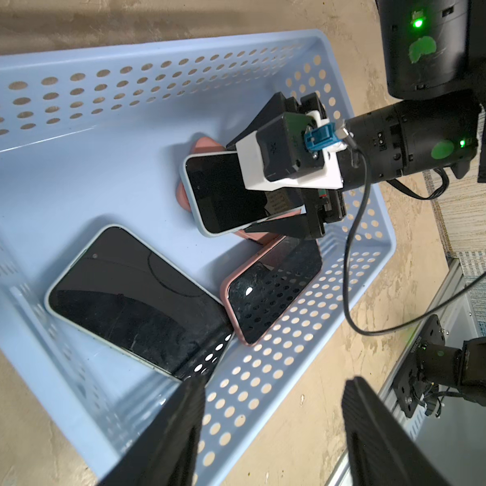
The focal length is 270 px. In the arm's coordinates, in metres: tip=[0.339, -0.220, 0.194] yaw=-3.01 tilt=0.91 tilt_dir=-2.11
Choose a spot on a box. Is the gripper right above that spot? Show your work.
Box: at (26, 105)
Going straight down, the gripper lands at: (152, 336)
Error right in the image ≈ -0.090 m
Error up in the image ≈ 0.133 m
Image right, in the arm's axes = (cos(yaw), sin(yaw)) = (cos(-3.01), sin(-3.01)) = (-0.991, -0.131)
Image up, in the arm's axes = (-sin(yaw), cos(yaw)) = (0.131, -0.991)
Move = error right · image right + error up · image up = -0.090 · (-0.991, -0.131) + 0.133 · (0.131, -0.991) = (0.107, -0.120) m
Goal = tip + move = (0.339, -0.220) + (0.107, -0.120) = (0.446, -0.340) m
Length of the move = √(0.107² + (-0.120)²) = 0.161 m
Lined up (within 0.02 m)? 0.161 ≥ 0.02, so no
